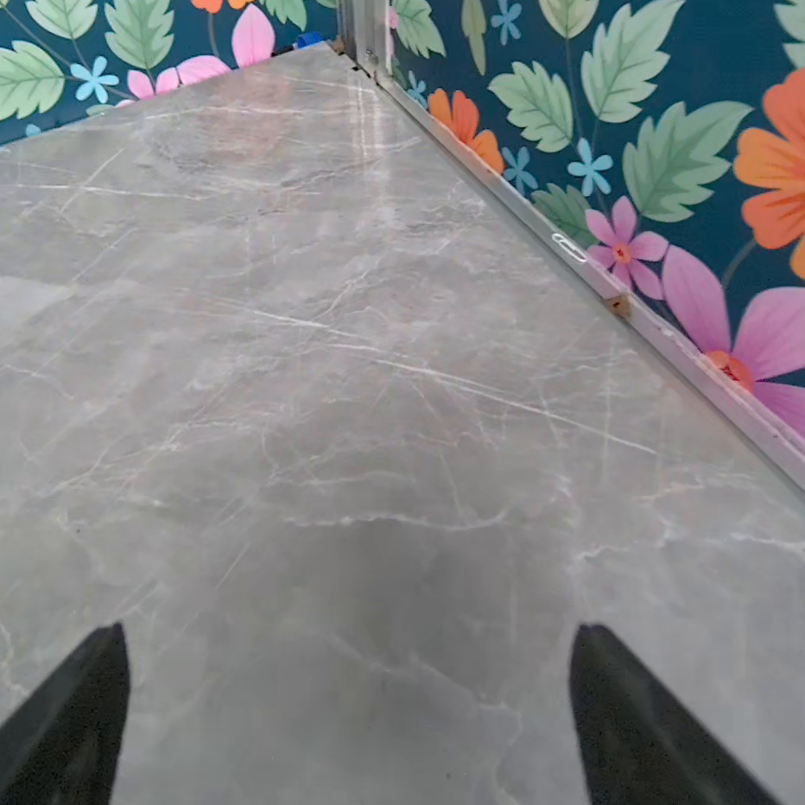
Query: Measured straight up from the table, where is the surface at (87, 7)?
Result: 5.3cm
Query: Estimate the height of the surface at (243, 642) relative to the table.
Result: 0.0cm
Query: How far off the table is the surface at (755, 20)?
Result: 9.8cm
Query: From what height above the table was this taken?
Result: 21.3cm
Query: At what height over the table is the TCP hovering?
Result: 10.9cm
